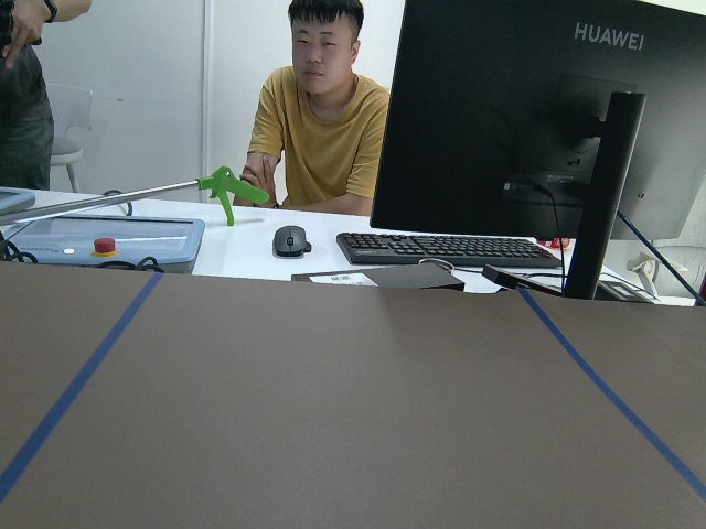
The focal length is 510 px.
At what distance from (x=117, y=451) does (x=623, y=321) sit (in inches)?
20.07

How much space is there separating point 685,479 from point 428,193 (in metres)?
0.421

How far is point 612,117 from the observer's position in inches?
23.68

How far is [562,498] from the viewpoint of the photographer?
0.298m

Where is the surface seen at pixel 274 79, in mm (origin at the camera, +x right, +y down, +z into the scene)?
(-208, -481, 1338)

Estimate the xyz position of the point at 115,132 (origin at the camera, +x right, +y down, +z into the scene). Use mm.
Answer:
(-982, -537, 2098)

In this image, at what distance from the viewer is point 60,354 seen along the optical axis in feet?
1.256

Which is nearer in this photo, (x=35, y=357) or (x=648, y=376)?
(x=35, y=357)

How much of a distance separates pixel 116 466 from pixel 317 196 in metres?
1.144

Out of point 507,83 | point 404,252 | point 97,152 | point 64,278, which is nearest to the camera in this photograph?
point 64,278

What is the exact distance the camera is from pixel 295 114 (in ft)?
4.345

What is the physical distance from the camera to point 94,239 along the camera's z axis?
0.811 m

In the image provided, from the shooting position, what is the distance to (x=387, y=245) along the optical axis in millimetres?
967

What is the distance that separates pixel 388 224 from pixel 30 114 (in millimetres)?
1071

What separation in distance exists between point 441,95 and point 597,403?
0.388 meters

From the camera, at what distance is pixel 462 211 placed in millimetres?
676

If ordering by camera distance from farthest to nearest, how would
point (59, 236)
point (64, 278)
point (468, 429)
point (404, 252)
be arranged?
point (404, 252)
point (59, 236)
point (64, 278)
point (468, 429)

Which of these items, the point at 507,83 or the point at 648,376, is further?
the point at 507,83

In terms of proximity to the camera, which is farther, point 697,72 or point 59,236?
point 59,236

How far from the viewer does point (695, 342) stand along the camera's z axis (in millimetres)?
526

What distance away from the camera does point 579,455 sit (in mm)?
336

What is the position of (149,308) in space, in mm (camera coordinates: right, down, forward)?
(-188, 42, 469)

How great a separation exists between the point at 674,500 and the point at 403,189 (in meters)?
0.439
